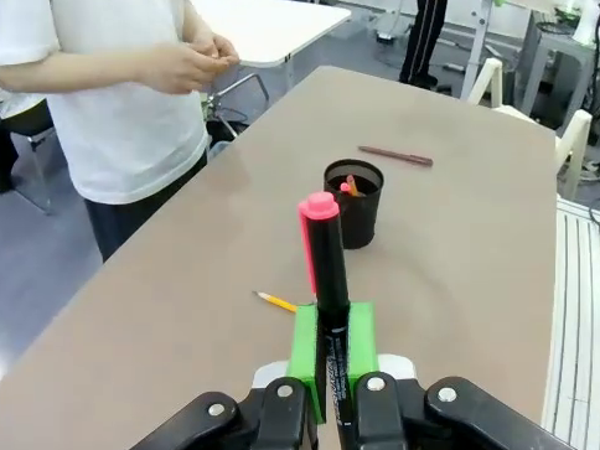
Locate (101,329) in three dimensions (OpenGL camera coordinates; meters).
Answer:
(-0.255, -0.133, -0.527)

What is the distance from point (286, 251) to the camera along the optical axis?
0.636 metres

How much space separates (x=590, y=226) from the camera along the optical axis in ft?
2.894

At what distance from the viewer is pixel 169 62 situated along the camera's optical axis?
0.594 metres

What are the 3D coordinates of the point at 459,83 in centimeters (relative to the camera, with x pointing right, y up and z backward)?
(122.9, 109.9, -322.2)

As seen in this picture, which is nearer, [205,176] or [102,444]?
[102,444]

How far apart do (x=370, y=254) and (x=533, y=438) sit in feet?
1.833

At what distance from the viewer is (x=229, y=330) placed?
1.763ft

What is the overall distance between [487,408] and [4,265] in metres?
2.225

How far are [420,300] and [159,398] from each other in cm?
35.1

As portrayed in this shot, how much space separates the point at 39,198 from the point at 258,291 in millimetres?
2042

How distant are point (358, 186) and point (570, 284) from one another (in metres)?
0.491

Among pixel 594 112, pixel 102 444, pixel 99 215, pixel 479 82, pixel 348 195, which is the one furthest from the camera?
pixel 594 112

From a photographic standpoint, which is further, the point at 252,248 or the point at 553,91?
the point at 553,91

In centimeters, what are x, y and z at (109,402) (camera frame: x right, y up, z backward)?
(-21.9, -20.2, -45.7)

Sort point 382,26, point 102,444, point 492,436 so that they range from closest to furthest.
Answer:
1. point 492,436
2. point 102,444
3. point 382,26

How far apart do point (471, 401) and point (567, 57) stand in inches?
128.91

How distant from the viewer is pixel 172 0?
0.713m

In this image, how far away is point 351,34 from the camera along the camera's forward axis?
12.865ft

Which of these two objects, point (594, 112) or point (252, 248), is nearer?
point (252, 248)

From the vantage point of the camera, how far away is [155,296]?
1.867 ft

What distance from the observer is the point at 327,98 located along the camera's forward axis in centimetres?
96.6

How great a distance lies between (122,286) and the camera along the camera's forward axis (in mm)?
579
